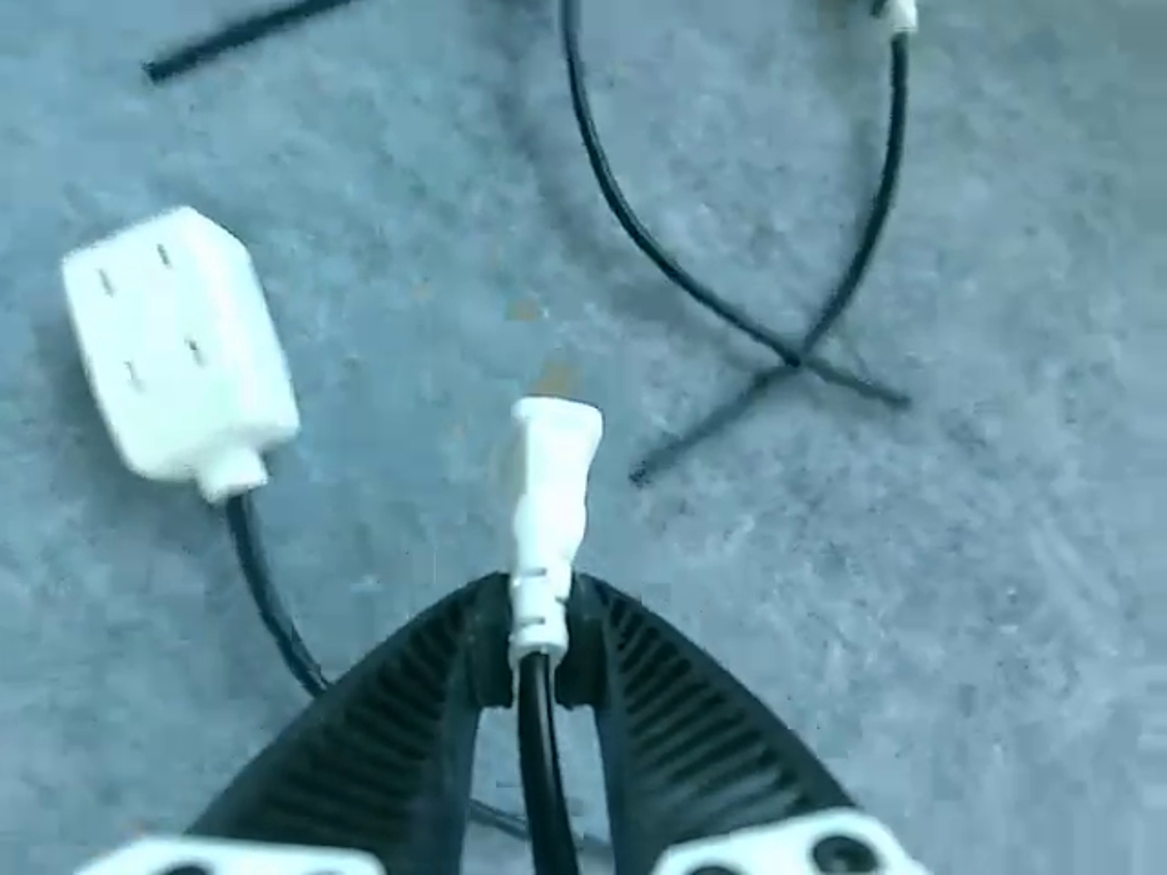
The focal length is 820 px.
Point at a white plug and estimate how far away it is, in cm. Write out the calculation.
Position in the image: (168, 308)
Edges: (138, 223), (229, 495)
Apparent size = sqrt((229 - 138)^2 + (495 - 223)^2) = 287 px
Physical size: about 5.5 cm
Depth = focal length * physical size / apparent size = 820 * 5.5 / 287 = 15.7 cm
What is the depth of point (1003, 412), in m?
0.183
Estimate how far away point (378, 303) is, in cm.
17.8
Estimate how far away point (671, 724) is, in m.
0.093
